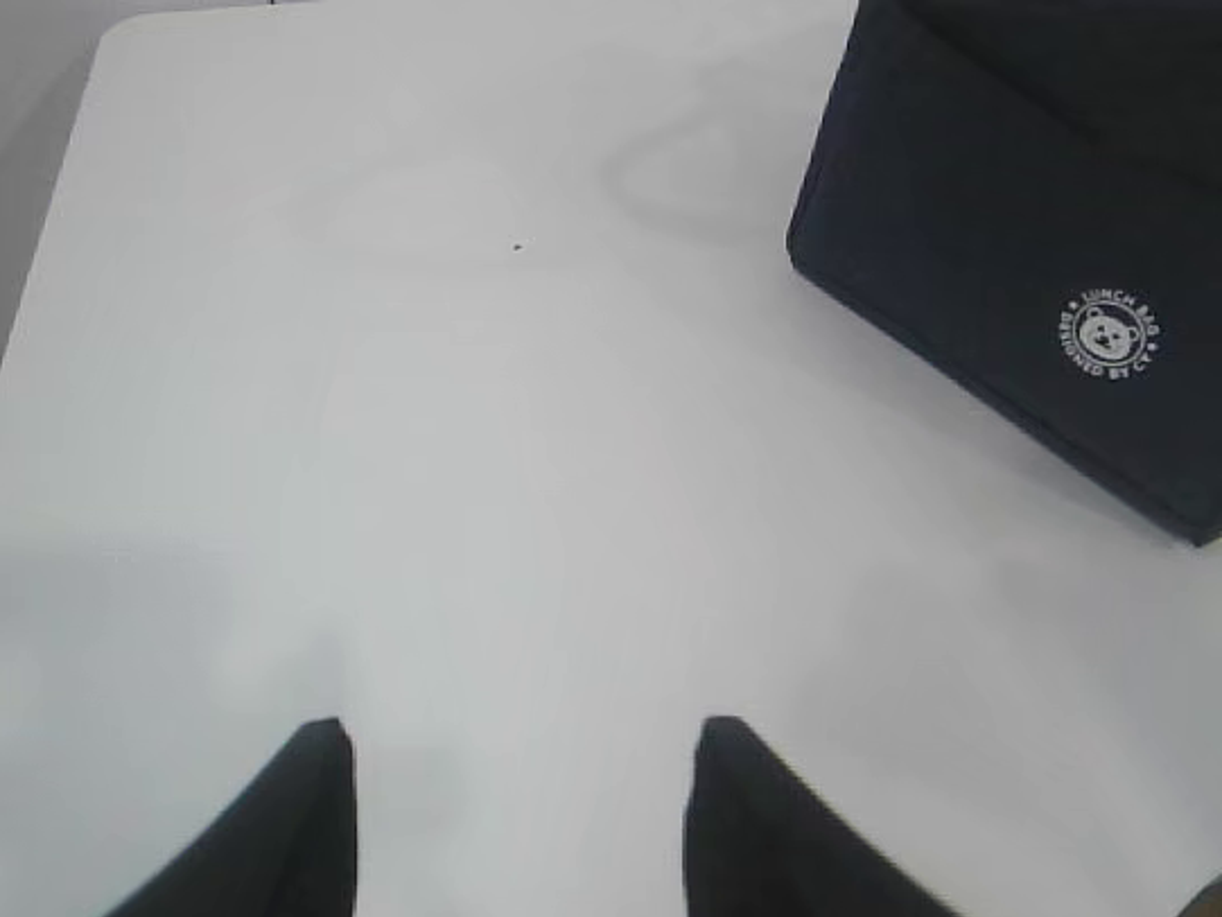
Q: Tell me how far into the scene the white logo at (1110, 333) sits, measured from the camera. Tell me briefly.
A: The camera is separated from the white logo at (1110, 333) by 0.355 meters.
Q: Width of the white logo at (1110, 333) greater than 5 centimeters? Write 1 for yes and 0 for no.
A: 0
